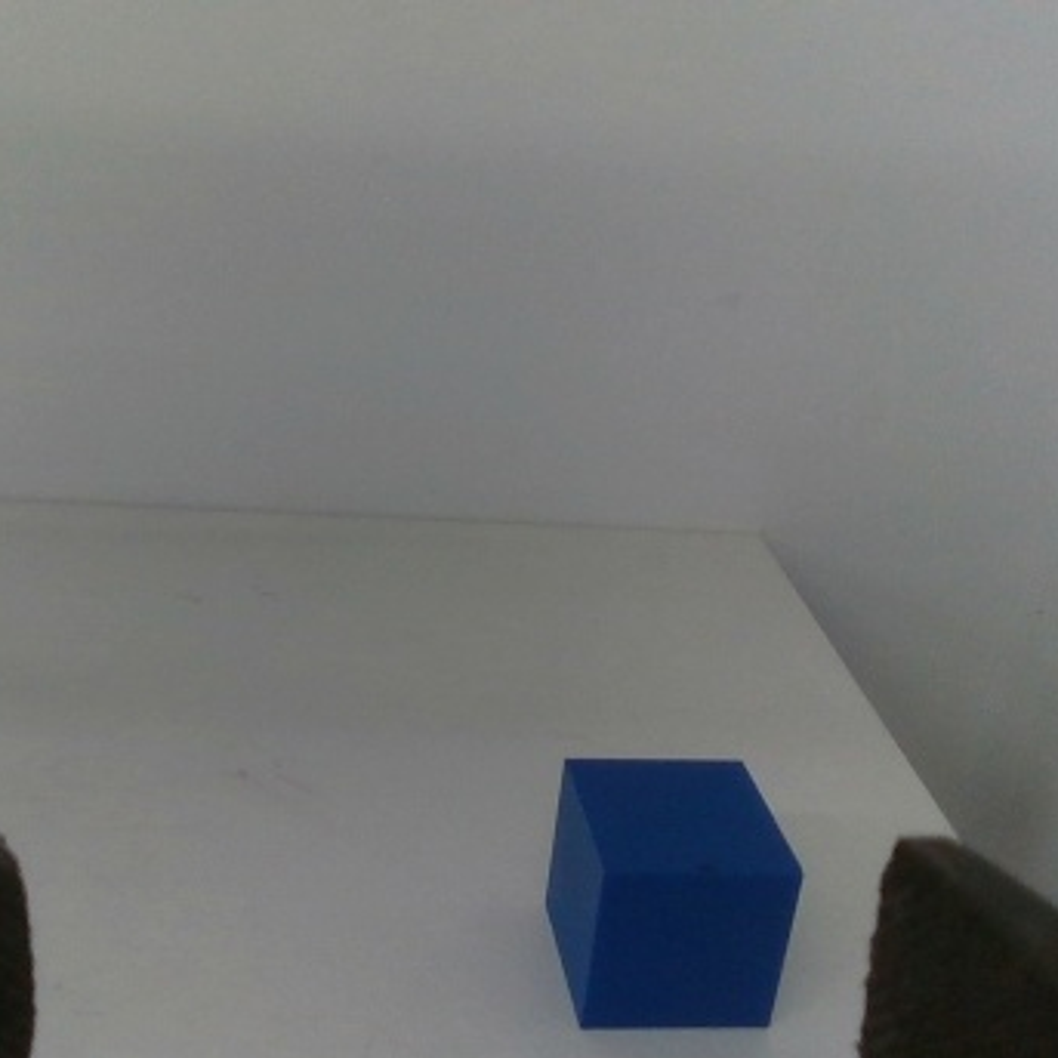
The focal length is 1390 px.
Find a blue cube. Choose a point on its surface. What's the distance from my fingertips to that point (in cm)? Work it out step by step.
Where the fingertips would meet: pixel (451, 938), depth ≈ 11.9 cm
Blue cube: pixel (677, 877), depth ≈ 33.2 cm
Ahead = object depth − fingertip depth = 33.2 − 11.9 = 21.3 cm
Right of the fingertips ≈ 6.7 cm
Down from the fingertips ≈ 4.3 cm
Straight-line distance = √(ahead² + right² + down²) = √(21.3² + 6.7² + 4.3²) = 22.7 cm
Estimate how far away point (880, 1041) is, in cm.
11.7
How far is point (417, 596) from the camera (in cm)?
58.5
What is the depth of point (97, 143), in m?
0.59
